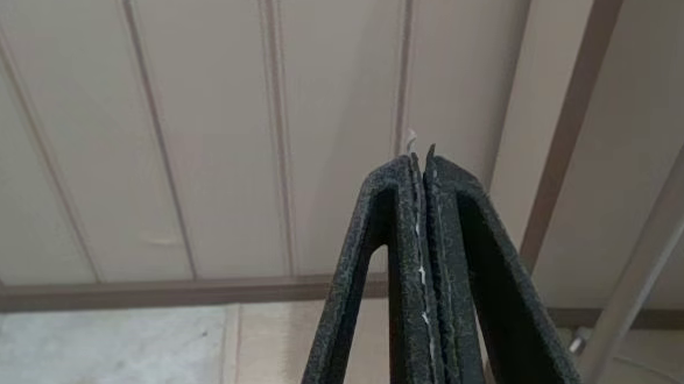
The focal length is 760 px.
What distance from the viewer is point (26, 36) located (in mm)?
716

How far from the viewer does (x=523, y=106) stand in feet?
2.355

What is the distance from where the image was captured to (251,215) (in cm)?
91.6

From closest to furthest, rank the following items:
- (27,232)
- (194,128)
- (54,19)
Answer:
(54,19) → (194,128) → (27,232)

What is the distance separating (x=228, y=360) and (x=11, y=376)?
28.2 centimetres

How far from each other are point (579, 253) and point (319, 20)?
1.342 feet

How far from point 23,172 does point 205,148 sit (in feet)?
0.688

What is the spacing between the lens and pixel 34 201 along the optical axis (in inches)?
34.99

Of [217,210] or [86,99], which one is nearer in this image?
[86,99]

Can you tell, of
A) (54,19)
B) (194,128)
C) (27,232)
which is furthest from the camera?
(27,232)

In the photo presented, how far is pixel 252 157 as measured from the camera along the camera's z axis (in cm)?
84.3

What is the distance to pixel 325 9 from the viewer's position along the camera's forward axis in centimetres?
70.0

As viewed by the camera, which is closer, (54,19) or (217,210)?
(54,19)

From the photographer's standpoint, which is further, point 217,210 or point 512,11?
point 217,210

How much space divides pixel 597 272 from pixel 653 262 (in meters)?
0.395

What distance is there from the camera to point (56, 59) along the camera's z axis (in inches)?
28.93

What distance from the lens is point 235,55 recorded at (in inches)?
29.01

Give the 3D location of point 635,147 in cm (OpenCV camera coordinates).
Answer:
(28.6, -4.3, 74.3)

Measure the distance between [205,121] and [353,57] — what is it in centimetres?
17.3

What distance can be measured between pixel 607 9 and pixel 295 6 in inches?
11.89

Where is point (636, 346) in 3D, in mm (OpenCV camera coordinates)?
(387, 205, 992)

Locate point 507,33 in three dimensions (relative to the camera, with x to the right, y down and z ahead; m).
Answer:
(0.155, -0.149, 0.722)

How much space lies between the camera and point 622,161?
2.490ft
